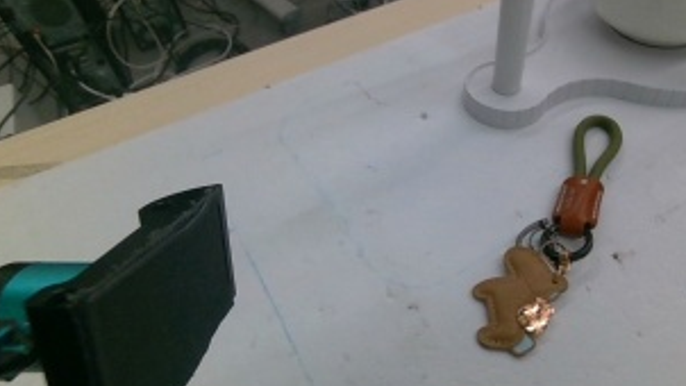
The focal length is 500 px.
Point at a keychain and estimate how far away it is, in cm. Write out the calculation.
Position in the image: (519, 294)
Edge pixels: (531, 222), (585, 256)
Size in pixels = sqrt((585 - 531)^2 + (256 - 222)^2) = 64 px
Physical size: about 3.3 cm
Depth = focal length * physical size / size in pixels = 500 * 3.3 / 64 = 25.8 cm
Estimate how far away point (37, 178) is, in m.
0.320
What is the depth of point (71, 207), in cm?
30.3
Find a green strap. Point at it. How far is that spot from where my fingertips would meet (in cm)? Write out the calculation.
Where the fingertips would meet: pixel (455, 212), depth: about 11.4 cm
Green strap: pixel (598, 121), depth: about 33.1 cm
Ahead = object depth - fingertip depth = 33.1 - 11.4 = 21.7 cm
Right of the fingertips: about 11.5 cm
Down from the fingertips: about -4.6 cm
Total distance = sqrt(ahead^2 + right^2 + down^2) = sqrt(21.7^2 + 11.5^2 + (-4.6)^2) = 25.0 cm
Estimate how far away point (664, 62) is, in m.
0.359
